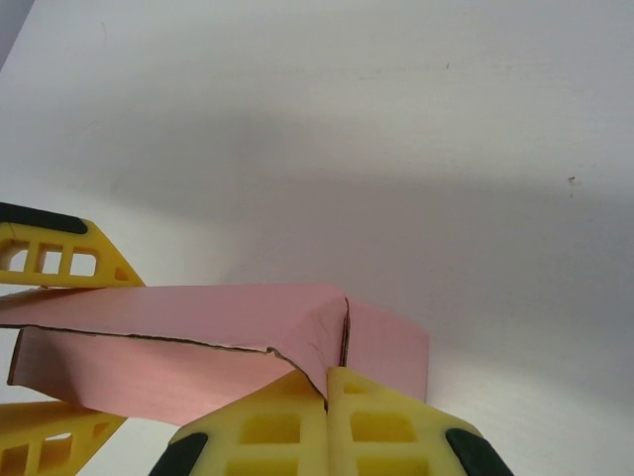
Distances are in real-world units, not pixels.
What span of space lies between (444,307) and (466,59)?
0.137 m

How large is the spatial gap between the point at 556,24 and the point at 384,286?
0.524 ft

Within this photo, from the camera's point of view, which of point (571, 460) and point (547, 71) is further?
point (547, 71)

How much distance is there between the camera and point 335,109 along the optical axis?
246mm

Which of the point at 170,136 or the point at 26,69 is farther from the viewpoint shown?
the point at 26,69

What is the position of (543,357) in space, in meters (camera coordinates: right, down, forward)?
(0.093, 0.050, 0.159)

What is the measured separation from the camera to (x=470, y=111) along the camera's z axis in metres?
0.204

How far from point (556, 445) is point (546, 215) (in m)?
0.095

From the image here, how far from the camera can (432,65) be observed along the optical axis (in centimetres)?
22.3

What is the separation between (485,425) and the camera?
0.529ft

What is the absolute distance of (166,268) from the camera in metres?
0.277

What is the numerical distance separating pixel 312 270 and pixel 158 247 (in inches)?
5.24

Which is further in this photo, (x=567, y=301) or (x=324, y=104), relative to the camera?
(x=324, y=104)

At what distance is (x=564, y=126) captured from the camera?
0.180m

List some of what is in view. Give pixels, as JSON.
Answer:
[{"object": "box", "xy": [198, 332]}]

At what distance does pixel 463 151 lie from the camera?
7.86 inches

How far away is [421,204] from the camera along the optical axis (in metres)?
0.202

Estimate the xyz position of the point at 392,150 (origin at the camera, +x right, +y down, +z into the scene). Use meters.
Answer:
(0.042, -0.049, 0.219)
